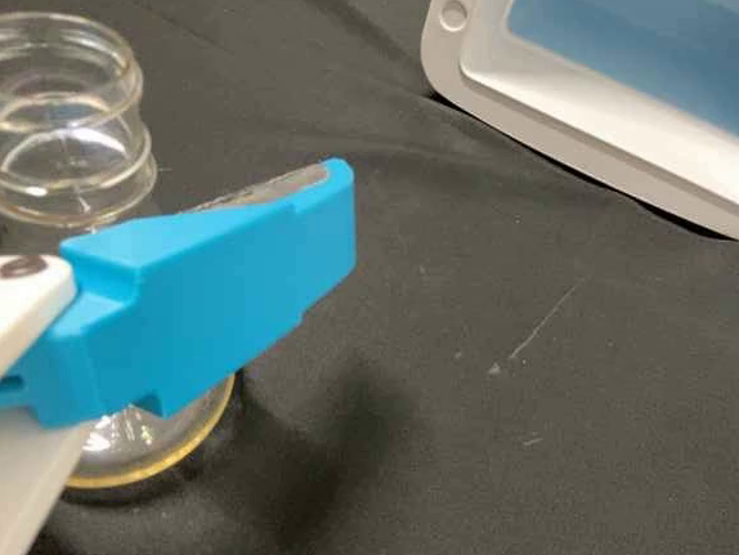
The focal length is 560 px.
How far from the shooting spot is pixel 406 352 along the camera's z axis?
25.8cm

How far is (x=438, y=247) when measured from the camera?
0.305 metres

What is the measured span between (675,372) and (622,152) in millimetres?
147

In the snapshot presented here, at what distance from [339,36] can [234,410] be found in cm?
31.8

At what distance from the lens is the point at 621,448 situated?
0.811ft

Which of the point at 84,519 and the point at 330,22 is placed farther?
the point at 330,22

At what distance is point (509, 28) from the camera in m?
0.424

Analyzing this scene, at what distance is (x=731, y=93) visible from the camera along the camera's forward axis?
435 millimetres

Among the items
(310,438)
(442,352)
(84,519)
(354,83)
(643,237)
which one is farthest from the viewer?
(354,83)

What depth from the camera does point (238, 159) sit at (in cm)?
32.1

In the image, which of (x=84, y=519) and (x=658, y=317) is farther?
(x=658, y=317)

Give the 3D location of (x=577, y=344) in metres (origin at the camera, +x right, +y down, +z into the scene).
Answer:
(0.103, 0.033, 0.280)

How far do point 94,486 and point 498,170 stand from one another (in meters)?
0.282

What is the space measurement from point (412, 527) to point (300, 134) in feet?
0.772

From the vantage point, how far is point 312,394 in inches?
9.25

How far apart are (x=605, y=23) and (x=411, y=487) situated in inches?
16.85

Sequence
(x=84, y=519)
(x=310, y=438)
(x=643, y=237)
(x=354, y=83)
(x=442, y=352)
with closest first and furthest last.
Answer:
1. (x=84, y=519)
2. (x=310, y=438)
3. (x=442, y=352)
4. (x=643, y=237)
5. (x=354, y=83)

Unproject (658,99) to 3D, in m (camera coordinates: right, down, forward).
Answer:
(0.205, -0.126, 0.405)

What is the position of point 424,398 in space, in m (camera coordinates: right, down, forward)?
(0.024, 0.053, 0.244)

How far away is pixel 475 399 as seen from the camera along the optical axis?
249 millimetres

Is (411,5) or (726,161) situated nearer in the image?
(726,161)

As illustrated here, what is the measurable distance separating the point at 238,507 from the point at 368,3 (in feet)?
1.371

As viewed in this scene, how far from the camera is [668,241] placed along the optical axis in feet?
1.137
